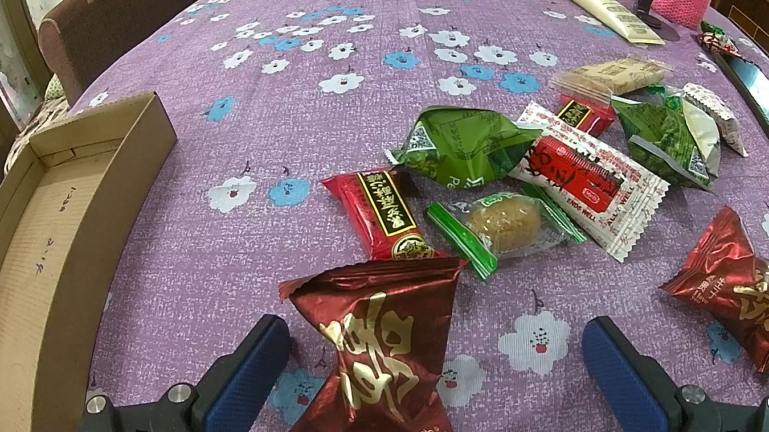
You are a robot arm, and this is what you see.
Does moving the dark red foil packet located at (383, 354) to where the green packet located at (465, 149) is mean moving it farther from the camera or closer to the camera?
Farther
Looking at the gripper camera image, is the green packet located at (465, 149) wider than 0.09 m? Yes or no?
No
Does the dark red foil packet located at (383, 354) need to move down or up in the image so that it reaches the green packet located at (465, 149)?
Up
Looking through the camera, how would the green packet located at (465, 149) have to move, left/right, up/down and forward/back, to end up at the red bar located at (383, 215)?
Left by 0.028 m; down by 0.023 m; back by 0.004 m
